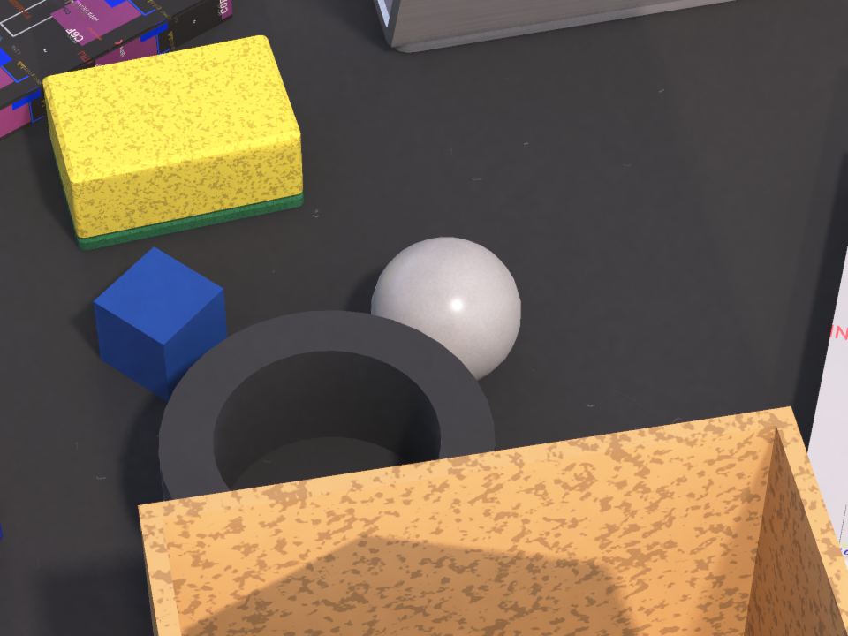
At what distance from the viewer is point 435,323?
1.010 meters

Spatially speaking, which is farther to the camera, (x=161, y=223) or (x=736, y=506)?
(x=161, y=223)

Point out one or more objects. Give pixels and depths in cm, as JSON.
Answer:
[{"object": "ball", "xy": [453, 299], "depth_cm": 100.9}]

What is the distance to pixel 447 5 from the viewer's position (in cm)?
112.0

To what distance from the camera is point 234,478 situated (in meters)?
1.018

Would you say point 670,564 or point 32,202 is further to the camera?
point 32,202

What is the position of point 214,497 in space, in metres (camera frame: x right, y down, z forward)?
(-0.062, 0.053, 0.867)

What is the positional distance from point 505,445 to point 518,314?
47 mm

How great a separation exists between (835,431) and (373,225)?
0.200 m

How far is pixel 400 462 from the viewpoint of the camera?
40.39 inches

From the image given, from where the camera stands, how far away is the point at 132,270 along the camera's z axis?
1.040m

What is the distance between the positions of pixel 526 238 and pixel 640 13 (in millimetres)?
127

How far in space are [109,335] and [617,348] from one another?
18.3 centimetres

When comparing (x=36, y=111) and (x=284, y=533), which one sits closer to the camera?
(x=284, y=533)

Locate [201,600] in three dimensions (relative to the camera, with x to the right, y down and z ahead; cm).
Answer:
(-6.8, 8.7, 89.7)

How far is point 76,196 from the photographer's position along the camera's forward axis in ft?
3.496

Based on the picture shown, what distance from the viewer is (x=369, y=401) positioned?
1.014 metres

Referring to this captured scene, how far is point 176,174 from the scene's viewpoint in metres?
1.071
